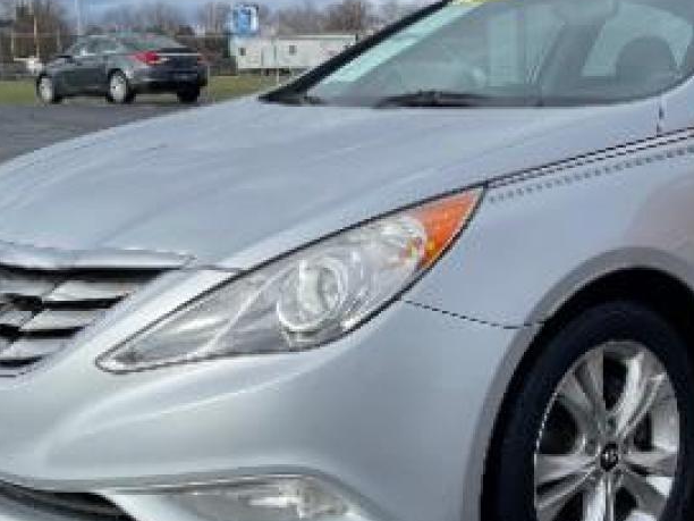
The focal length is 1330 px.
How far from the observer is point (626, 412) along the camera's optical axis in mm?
3021

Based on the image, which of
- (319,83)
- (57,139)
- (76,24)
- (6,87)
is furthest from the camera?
(76,24)

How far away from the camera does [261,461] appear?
2566 mm

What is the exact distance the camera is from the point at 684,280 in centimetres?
306

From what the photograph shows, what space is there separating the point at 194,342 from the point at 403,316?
0.40m

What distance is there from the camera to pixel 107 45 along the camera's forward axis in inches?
1199

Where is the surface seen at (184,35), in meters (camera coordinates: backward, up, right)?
(-65.68, 10.79, -7.70)

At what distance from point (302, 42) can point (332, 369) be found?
6620 centimetres

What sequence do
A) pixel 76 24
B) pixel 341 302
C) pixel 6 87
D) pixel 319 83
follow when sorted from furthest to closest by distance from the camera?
1. pixel 76 24
2. pixel 6 87
3. pixel 319 83
4. pixel 341 302

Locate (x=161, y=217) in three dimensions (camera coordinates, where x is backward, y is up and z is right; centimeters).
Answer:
(-287, 9, -38)

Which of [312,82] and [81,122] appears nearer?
[312,82]

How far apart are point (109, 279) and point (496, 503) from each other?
0.91m

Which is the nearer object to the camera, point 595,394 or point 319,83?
point 595,394

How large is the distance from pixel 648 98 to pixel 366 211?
92 cm

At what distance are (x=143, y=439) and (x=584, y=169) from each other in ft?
3.67

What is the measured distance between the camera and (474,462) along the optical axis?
2.68 metres

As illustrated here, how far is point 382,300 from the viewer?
103 inches

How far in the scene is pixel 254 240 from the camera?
2689mm

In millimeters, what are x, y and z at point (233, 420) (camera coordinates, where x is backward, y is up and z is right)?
(-2564, -302, -212)

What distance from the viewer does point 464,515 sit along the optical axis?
269cm

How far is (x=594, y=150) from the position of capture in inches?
118

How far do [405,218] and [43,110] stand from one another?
25481mm

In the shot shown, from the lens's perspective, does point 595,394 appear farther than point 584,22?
No
